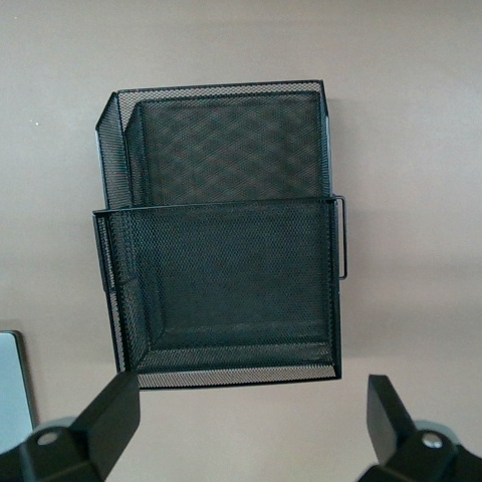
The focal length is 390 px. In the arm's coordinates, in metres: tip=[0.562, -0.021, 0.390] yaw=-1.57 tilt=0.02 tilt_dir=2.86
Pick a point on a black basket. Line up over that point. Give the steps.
Black basket: pixel (216, 226)
Where the gripper would land: (274, 246)
Gap right in the picture ≈ -0.080 m
Gap up in the picture ≈ 0.029 m
Picture right, in the arm's axes = (cos(yaw), sin(yaw)) = (cos(-1.57), sin(-1.57)) = (0.001, -1.000)
Picture up, in the arm's axes = (-sin(yaw), cos(yaw)) = (1.000, 0.001)
Move = gap right × picture right + gap up × picture up = -0.080 × (0.001, -1.000) + 0.029 × (1.000, 0.001) = (0.029, 0.080) m
New position = tip + move = (0.562, -0.021) + (0.029, 0.080) = (0.591, 0.059) m
Distance to move = √(0.029² + 0.080²) = 0.085 m
Already lined up (within 0.02 m)? 0.085 ≥ 0.02, so no
